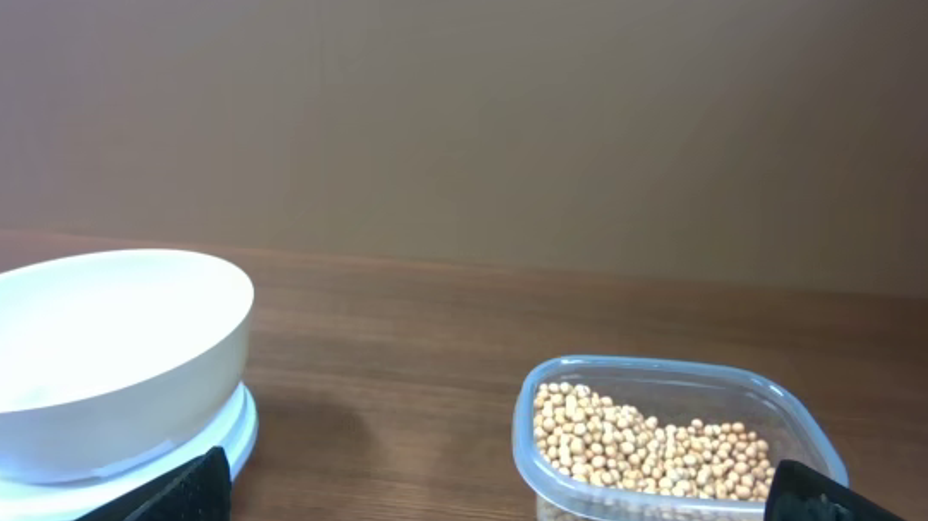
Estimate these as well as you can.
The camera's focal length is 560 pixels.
Aligning the TCP with the white kitchen scale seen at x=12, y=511 requires a shift to the left.
In the tool frame, the up-or-down offset from the tool line to the white kitchen scale is 136 mm down.
Projected onto the approach axis, the distance from the fingertips to the white bowl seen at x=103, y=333 comes to 242 mm.
For the fingers to line up with the white bowl, the hand should shift 262 mm left.
